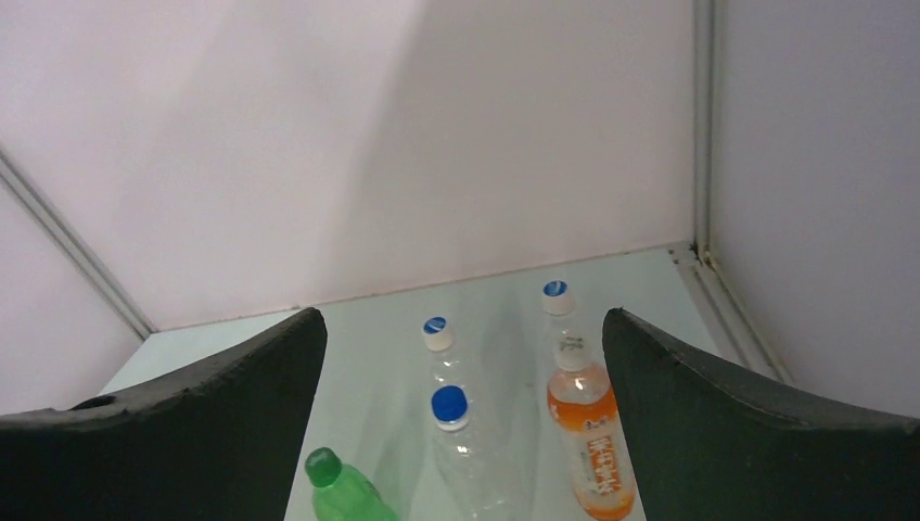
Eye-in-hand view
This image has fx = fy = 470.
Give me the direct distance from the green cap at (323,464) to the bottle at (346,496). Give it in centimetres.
My estimate is 4.0 centimetres.
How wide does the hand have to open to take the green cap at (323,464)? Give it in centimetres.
About 3.1 centimetres across.
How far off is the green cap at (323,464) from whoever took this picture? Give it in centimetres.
Depth: 43.1 centimetres.
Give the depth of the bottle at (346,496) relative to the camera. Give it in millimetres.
Approximately 439 millimetres.
